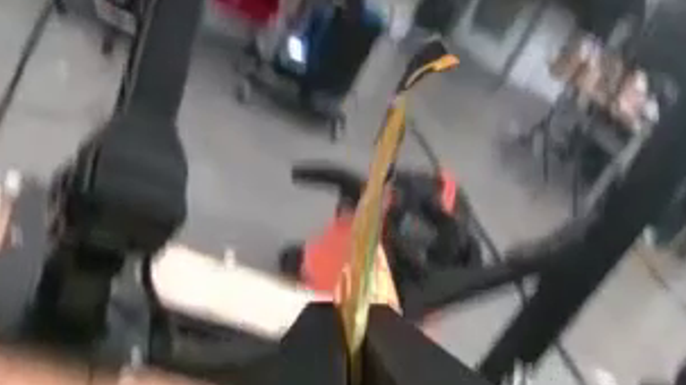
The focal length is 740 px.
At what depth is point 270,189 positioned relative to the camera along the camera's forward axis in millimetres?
3092

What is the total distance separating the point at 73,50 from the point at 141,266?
3.12 meters

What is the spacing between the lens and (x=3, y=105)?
2.62m

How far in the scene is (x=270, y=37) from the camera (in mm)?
4261

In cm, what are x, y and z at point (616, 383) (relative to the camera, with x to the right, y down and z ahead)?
(114.9, 81.0, 316.1)

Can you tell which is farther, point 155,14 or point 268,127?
point 268,127

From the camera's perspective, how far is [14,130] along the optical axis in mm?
2534

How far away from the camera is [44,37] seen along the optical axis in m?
3.35

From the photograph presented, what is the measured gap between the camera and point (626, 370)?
3338 millimetres

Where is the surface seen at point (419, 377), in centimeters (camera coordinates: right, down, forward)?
(0.8, 2.0, 8.1)

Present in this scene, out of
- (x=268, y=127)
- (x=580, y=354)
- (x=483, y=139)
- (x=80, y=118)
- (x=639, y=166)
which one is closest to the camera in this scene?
(x=639, y=166)

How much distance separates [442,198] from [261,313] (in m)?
1.52

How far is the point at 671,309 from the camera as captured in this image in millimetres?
4403

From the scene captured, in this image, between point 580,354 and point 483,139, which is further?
point 483,139

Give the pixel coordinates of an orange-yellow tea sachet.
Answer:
(363,232)

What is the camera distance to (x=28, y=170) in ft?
7.72

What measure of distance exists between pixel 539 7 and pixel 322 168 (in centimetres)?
232.0

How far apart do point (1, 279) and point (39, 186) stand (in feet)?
0.47
